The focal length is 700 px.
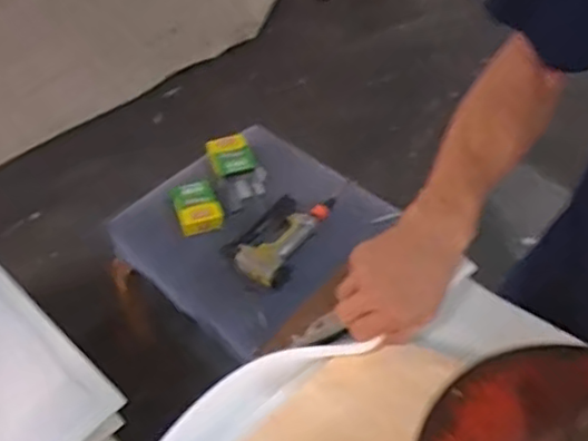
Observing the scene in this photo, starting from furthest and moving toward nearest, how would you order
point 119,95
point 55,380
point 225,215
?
point 119,95 → point 225,215 → point 55,380

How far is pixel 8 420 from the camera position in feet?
3.944

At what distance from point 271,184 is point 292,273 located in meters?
0.236

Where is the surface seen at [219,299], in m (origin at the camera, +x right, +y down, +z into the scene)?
(-0.143, 0.152, 1.350)

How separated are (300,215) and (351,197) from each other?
0.369ft

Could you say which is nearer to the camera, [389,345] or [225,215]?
[389,345]

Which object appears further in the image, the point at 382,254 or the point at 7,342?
the point at 7,342

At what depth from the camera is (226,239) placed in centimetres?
140.2

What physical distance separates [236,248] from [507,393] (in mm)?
1006

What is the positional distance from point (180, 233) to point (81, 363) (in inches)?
12.62

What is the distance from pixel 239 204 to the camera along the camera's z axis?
55.74 inches

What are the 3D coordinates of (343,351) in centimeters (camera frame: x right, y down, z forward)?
(4.6, 12.1, 65.3)

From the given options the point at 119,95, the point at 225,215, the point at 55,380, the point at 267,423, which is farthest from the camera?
the point at 119,95

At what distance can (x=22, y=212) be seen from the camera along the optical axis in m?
2.471

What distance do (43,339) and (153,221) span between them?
0.311 meters

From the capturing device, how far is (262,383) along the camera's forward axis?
63.8 cm

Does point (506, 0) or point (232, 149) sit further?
point (232, 149)

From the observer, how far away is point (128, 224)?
137.8 cm

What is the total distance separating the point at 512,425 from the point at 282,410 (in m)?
0.345

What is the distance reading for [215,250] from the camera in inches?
54.93

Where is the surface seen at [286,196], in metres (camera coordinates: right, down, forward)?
(-0.015, -0.047, 1.416)

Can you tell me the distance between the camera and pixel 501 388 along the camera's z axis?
12.54 inches

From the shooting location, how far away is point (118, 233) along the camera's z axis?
1.389m
